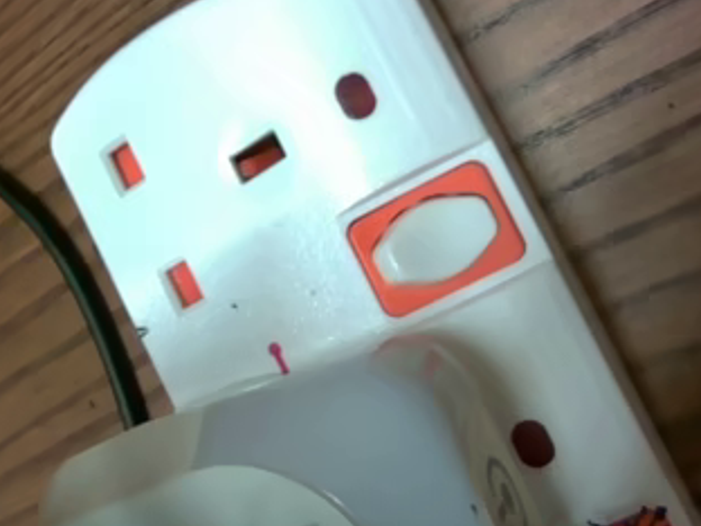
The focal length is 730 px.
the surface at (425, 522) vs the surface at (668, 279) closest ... surface at (425, 522)
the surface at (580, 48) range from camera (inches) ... 4.8
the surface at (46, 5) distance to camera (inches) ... 5.9
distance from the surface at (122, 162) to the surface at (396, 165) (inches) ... 1.8
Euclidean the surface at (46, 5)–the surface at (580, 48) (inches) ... 4.2
